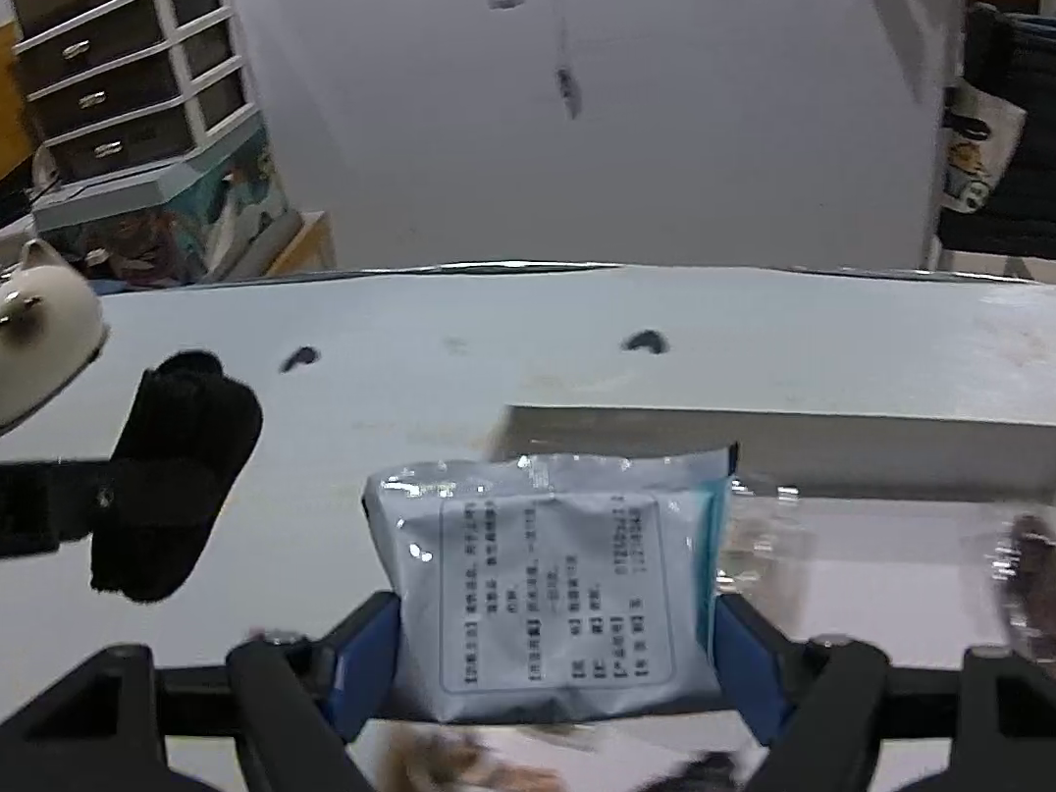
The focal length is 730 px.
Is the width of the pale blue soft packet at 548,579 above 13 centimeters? Nope
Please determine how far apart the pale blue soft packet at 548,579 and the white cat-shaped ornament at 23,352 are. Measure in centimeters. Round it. 60
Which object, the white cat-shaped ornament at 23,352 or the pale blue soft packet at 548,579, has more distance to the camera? white cat-shaped ornament
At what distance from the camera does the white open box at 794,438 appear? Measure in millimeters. 361
